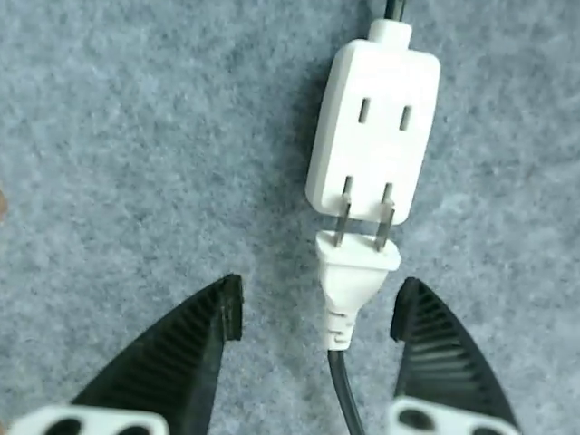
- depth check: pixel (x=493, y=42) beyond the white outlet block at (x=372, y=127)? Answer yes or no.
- Yes.
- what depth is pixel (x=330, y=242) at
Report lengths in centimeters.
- 12.6 centimeters.
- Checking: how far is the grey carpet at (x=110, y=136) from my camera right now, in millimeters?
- 138 millimeters.
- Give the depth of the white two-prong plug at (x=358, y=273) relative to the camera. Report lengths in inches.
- 4.9 inches.
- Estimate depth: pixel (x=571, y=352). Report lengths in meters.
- 0.170 meters.
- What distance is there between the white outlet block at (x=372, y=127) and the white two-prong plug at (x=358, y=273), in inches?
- 1.7 inches.
